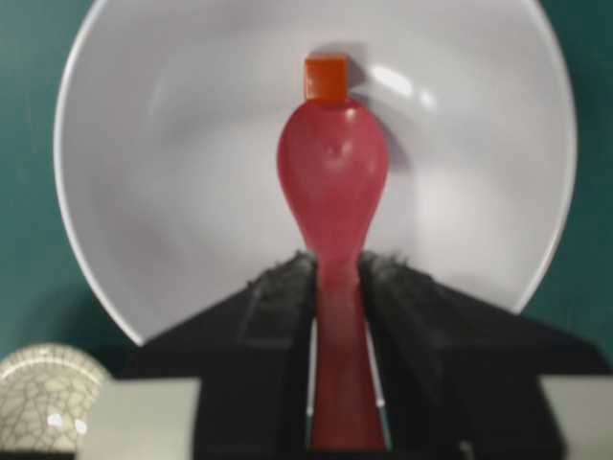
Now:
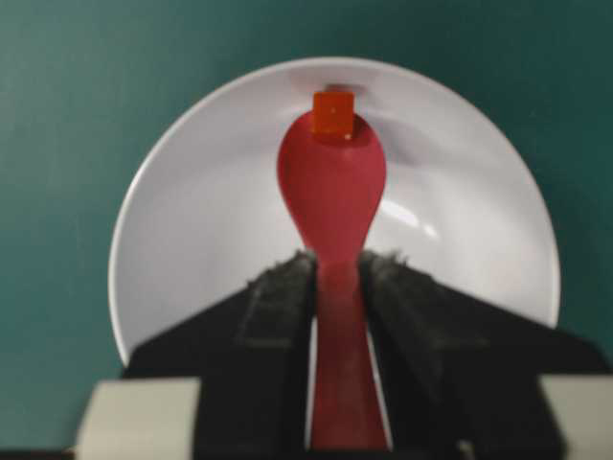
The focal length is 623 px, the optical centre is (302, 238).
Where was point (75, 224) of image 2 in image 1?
[25, 102]
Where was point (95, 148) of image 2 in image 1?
[45, 13]
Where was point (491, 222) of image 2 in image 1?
[496, 97]
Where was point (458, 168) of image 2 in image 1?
[461, 33]
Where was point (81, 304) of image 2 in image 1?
[36, 192]
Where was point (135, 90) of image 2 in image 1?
out of view
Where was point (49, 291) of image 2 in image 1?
out of view
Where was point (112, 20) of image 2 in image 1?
out of view
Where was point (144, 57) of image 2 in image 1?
out of view
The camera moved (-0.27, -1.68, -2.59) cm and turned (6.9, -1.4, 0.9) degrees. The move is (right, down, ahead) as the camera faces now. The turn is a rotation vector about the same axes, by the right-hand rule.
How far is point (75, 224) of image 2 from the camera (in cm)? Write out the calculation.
Match in image 1: (25, 102)
Lens distortion: small
Without the rotation = (25, 102) rotated by (-6.9, 1.4, -0.9) degrees = (46, 184)
Parallax in y = 184 - 224 = -40 px
Pixels from centre = 184 - 238 = -54 px
Depth = (focal length * move down - pixels from centre * move ahead) / parallax = (623 * (-1.68) - (-54) * (-2.59)) / (-40) = (-1046.64 - 139.86) / (-40) = -1186.5 / (-40) = 29.7 cm
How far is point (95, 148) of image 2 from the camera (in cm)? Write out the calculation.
Match in image 1: (45, 13)
Lens distortion: small
Without the rotation = (45, 13) rotated by (-6.9, 1.4, -0.9) degrees = (68, 100)
Parallax in y = 100 - 148 = -48 px
Pixels from centre = 100 - 238 = -138 px
Depth = (focal length * move down - pixels from centre * move ahead) / parallax = (623 * (-1.68) - (-138) * (-2.59)) / (-48) = (-1046.64 - 357.42) / (-48) = -1404.06 / (-48) = 29.3 cm
